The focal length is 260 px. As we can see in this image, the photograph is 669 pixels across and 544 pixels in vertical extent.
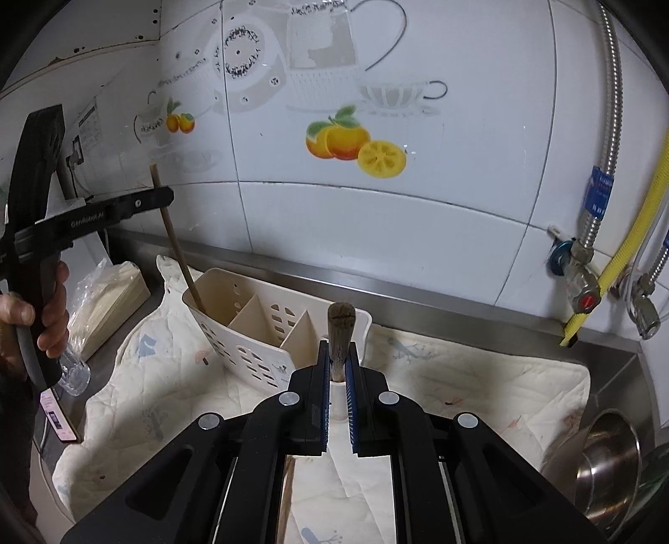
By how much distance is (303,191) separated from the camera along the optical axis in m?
0.269

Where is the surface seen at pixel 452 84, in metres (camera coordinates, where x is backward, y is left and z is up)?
(-0.147, -0.098, 0.166)

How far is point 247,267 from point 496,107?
345 mm

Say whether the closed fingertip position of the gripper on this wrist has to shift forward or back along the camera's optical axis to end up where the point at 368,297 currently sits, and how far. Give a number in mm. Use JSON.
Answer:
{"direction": "forward", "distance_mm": 169}

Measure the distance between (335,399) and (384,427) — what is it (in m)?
0.191

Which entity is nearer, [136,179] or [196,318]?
[196,318]

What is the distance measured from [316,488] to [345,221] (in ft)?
0.981

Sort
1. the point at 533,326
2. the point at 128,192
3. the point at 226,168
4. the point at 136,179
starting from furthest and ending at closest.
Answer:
the point at 128,192 > the point at 136,179 > the point at 226,168 > the point at 533,326

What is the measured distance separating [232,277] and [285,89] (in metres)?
0.211

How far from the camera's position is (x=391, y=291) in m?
0.295

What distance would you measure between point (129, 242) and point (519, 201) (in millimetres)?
700

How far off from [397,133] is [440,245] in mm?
121

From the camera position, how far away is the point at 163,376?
1.038 feet

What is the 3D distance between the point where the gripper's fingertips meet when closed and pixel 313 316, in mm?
127

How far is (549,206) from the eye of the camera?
17.3 cm

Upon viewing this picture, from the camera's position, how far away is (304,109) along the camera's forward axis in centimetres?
20.7

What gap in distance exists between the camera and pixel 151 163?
31.7 cm

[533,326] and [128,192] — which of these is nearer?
[533,326]

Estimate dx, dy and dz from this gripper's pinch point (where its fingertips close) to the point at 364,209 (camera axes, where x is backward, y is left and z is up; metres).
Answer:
(-0.128, -0.031, 0.115)

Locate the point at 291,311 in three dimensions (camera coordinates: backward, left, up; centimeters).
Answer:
(-26.4, 4.4, -2.8)

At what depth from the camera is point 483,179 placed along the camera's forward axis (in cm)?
19.1

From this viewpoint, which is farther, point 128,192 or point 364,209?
point 128,192

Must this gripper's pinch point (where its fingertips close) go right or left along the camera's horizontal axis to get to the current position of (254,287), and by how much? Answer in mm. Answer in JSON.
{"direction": "left", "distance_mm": 87}

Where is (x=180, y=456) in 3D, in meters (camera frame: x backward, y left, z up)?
(-0.044, 0.037, -0.042)

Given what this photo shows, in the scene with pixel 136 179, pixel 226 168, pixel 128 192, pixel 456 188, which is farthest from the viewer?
pixel 128 192

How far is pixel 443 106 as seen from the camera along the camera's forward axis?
6.45 inches

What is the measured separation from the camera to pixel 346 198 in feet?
0.844
